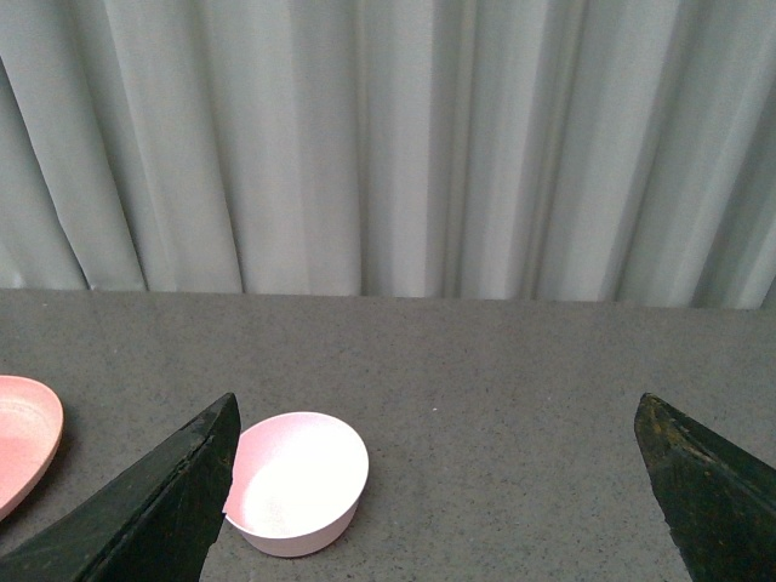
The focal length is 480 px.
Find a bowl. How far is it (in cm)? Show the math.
Position in the image: (300, 469)
Endpoints: (278, 555), (314, 413)
Apparent size = √((314 − 278)² + (555 − 413)²) = 146 px
True size ≈ 12.2 cm
Distance from the camera = focal length × true size / apparent size = 480 × 12.2 / 146 = 40.1 cm
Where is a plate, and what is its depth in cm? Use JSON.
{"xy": [30, 409], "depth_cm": 48.8}
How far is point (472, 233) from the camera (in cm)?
69.5
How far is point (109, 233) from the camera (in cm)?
66.3
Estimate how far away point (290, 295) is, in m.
0.716
